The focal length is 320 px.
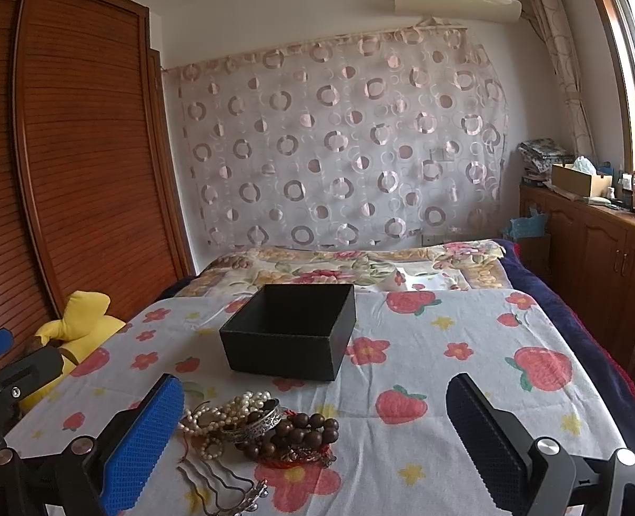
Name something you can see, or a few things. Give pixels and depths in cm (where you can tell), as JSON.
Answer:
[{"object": "black open box", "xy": [290, 329]}, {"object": "pearl strand", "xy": [232, 414]}, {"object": "metal hair comb", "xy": [225, 497], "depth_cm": 18.9}, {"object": "wooden cabinet", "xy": [633, 259]}, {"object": "silver bracelet", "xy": [263, 421]}]

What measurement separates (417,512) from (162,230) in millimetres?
1399

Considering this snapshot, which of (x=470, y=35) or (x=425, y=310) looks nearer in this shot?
(x=425, y=310)

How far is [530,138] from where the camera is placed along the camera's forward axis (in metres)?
1.766

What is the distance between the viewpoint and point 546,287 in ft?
3.033

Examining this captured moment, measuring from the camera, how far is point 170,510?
0.173m

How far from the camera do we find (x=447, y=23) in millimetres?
1618

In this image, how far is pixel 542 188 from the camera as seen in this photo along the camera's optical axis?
5.368 ft

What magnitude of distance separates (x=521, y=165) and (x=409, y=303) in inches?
78.79

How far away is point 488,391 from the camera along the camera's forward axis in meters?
0.259

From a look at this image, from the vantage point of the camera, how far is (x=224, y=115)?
6.720 ft

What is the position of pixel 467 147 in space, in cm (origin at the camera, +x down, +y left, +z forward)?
(-73.6, -97.0, 186.3)

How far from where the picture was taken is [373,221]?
2.154 m

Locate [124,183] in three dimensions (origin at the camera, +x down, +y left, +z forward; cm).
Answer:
(-30.3, 73.5, 106.6)

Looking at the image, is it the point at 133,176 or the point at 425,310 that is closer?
the point at 425,310

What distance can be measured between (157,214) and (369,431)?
4.309 ft

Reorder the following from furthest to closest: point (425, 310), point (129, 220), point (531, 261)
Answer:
1. point (531, 261)
2. point (129, 220)
3. point (425, 310)

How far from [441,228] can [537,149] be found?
0.896m
